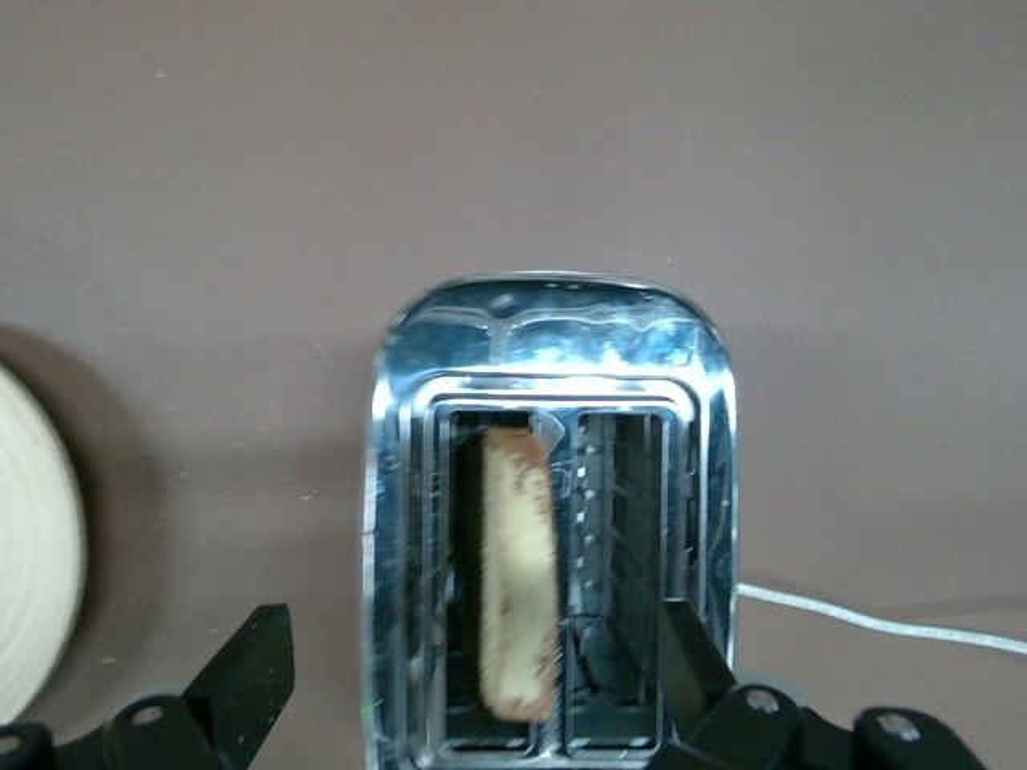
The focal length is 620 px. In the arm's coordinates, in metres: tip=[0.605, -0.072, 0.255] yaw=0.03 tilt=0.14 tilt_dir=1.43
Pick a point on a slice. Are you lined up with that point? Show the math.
Slice: pixel (519, 541)
Where the gripper would land: (481, 559)
Error right in the image ≈ 0.013 m
Error up in the image ≈ 0.009 m
Image right, in the arm's axes = (cos(yaw), sin(yaw)) = (cos(0.03), sin(0.03)) = (1.000, 0.030)
Image up, in the arm's axes = (-sin(yaw), cos(yaw)) = (-0.030, 1.000)
Move = error right × image right + error up × image up = 0.013 × (1.000, 0.030) + 0.009 × (-0.030, 1.000) = (0.013, 0.009) m
Target = tip + move = (0.605, -0.072) + (0.013, 0.009) = (0.618, -0.063) m
Length of the move = √(0.013² + 0.009²) = 0.016 m
Lined up (within 0.02 m)? 0.016 < 0.02, so yes
